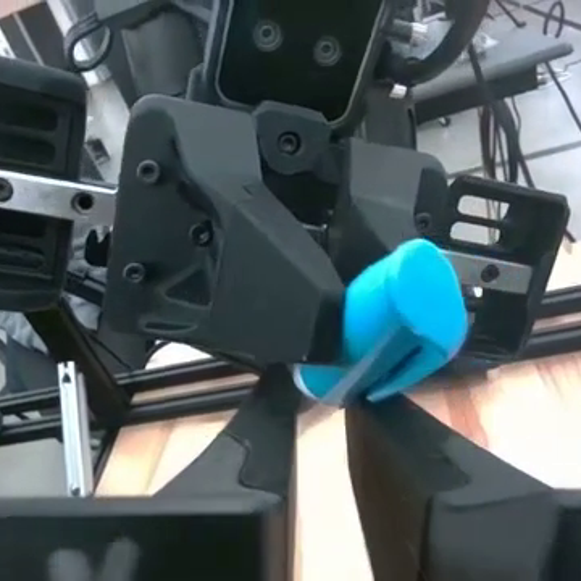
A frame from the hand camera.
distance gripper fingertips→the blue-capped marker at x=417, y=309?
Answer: 5.1 cm in a straight line.
